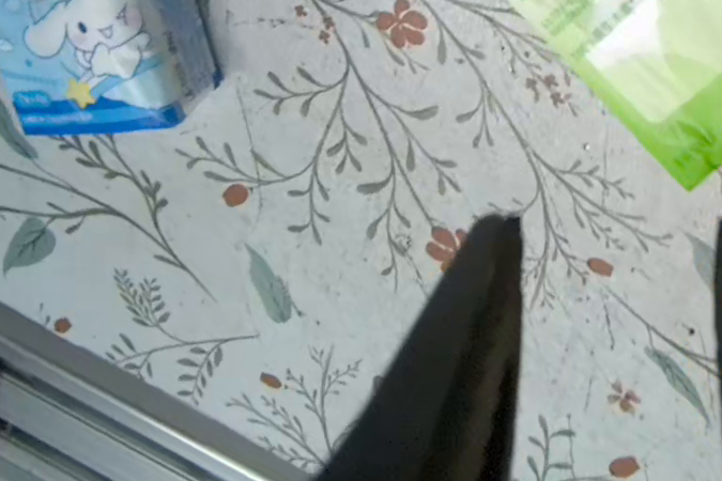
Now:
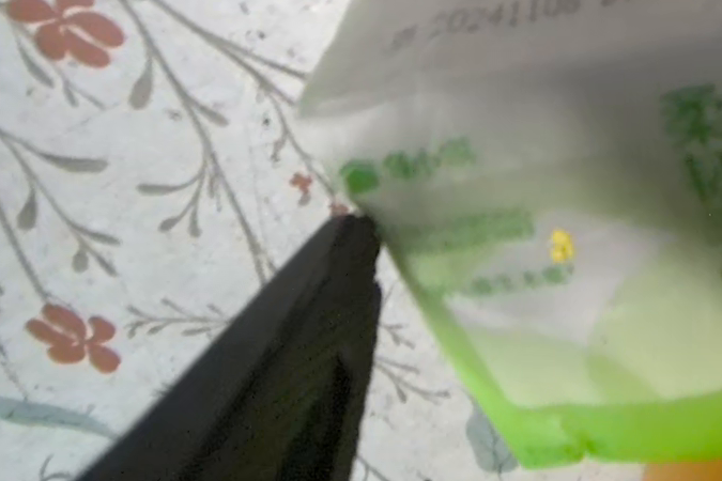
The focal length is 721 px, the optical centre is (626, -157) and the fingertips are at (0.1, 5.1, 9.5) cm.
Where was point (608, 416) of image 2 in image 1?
[699, 103]
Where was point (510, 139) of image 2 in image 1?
out of view
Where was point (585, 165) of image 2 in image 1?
out of view
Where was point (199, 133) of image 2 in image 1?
[474, 69]
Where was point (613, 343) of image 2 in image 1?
[672, 41]
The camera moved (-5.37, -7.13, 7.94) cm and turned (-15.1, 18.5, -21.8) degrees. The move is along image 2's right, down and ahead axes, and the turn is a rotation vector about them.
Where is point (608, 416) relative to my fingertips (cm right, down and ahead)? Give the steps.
Match in image 1: (699, 103)
Lens distortion: small
With the camera's turn undone = (699, 103) rotated by (15.1, -18.5, 21.8) degrees = (405, -125)
Disparity in y = -125 - 416 = -541 px
Pixels from centre = -125 - (-157) = 32 px
Depth = (focal length × move down - pixels from centre × move ahead) / disparity = (721 × (-7.13) - 32 × 7.94) / (-541) = (-5140.73 - 254.08) / (-541) = -5394.81 / (-541) = 10.0 cm
Right of the camera ≈ -0.2 cm
Down from the camera ≈ 7.4 cm
Offset = (right, down, depth) - fingertips = (-0.2, 7.4, 10.0) - (0.1, 5.1, 9.5) = (-0.3, 2.3, 0.5) cm
Would the fingertips close on that exact spot? no
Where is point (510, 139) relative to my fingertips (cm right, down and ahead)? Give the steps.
Match in image 1: out of view, so can't triangulate
Depth ≈ 8.1 cm
Right of the camera ≈ -1.3 cm
Down from the camera ≈ 3.1 cm
Offset = (right, down, depth) - fingertips = (-1.3, 3.1, 8.1) - (0.1, 5.1, 9.5) = (-1.4, -2.0, -1.4) cm
Would the fingertips close on that exact spot? no
